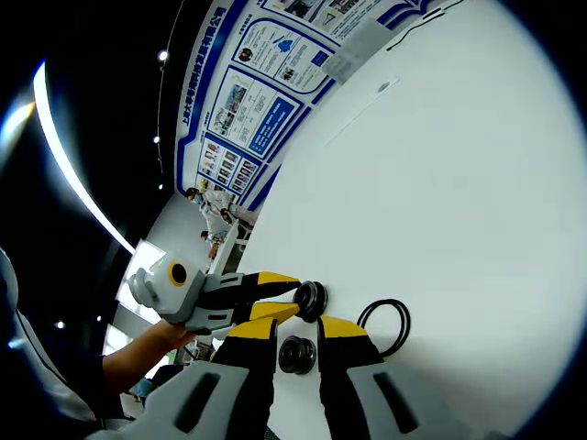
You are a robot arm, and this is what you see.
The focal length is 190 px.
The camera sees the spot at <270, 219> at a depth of 0.612 m.
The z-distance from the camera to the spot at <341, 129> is 0.423 m.
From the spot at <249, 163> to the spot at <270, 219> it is 2.658 m.
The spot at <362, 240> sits 0.188 m from the camera.
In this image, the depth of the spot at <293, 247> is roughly 0.335 m.
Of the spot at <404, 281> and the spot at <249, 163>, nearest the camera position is the spot at <404, 281>.
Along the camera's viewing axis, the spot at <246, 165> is 3.006 m out.
